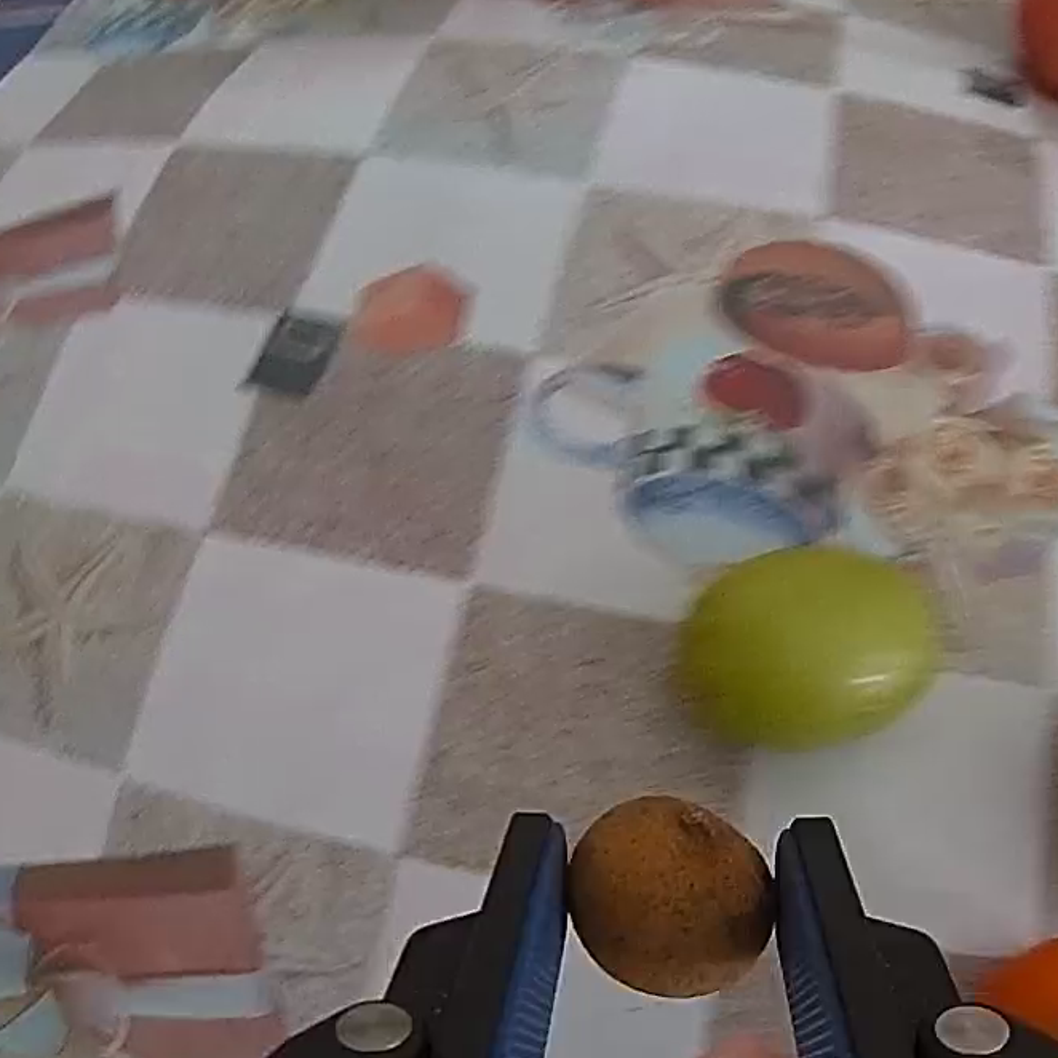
Question: If a hook dragged the round green fruit at (x=806, y=644) horizontally until it reached the nearer side edge of the picture, would it move right or left?
A. left B. right
Answer: B. right

Question: Assuming identical actual sizes, which would cover fewer pixels: the small tan fruit at (x=673, y=897) or the round green fruit at (x=806, y=644)?
A. the round green fruit B. the small tan fruit
Answer: A. the round green fruit

